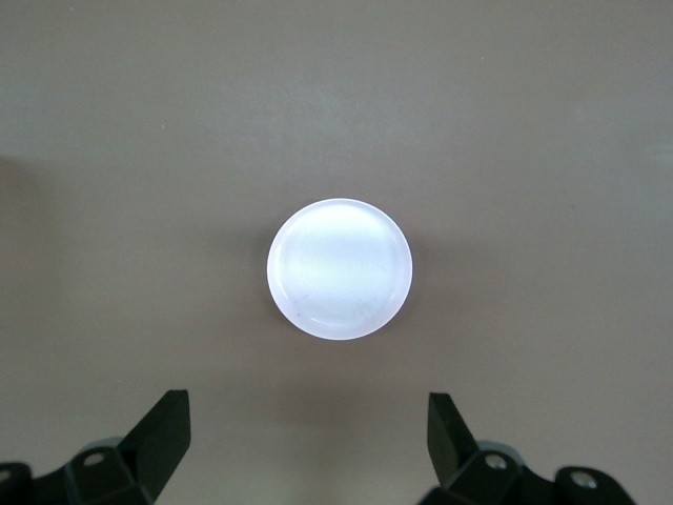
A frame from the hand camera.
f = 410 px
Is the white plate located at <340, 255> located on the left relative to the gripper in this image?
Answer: No
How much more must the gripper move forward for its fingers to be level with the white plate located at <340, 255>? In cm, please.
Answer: 36.7 centimetres
